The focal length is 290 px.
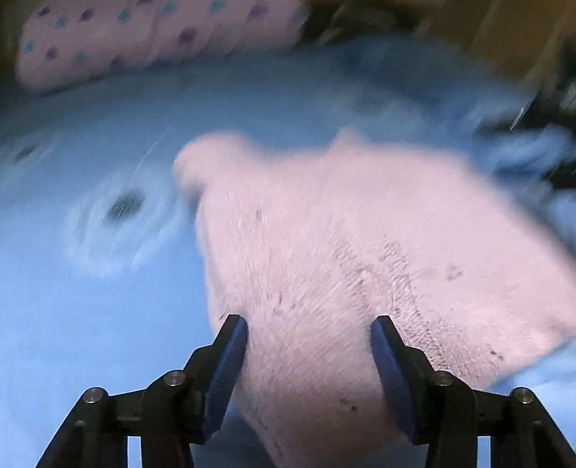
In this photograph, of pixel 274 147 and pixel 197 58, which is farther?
pixel 197 58

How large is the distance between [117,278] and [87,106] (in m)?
0.411

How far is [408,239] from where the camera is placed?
0.162 metres

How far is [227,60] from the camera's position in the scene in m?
0.599

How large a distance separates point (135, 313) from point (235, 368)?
0.088 meters

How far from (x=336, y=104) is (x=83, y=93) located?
52.2 cm

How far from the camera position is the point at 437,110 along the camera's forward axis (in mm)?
426

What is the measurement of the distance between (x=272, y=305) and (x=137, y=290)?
0.305 feet

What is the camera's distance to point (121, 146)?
10.63 inches

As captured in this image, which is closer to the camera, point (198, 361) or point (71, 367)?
point (198, 361)

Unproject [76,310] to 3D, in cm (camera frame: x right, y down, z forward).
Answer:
(-13.3, 4.5, 14.1)

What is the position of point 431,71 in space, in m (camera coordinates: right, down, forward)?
(0.310, -0.369, 0.518)

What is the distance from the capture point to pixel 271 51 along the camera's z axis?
2.149 feet

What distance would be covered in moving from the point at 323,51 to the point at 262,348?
860 millimetres

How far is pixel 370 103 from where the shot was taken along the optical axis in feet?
1.331

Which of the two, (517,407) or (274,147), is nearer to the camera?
(517,407)

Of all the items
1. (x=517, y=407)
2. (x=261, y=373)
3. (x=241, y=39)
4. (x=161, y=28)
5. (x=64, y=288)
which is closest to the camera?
(x=517, y=407)

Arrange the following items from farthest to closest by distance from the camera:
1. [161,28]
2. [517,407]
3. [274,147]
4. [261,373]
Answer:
[161,28]
[274,147]
[261,373]
[517,407]

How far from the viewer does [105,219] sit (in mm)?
193

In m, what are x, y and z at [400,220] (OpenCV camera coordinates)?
(0.070, -0.009, 0.173)

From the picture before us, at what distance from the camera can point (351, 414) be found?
96 millimetres

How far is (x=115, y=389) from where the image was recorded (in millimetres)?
112

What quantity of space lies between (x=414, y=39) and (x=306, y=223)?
30.70 inches
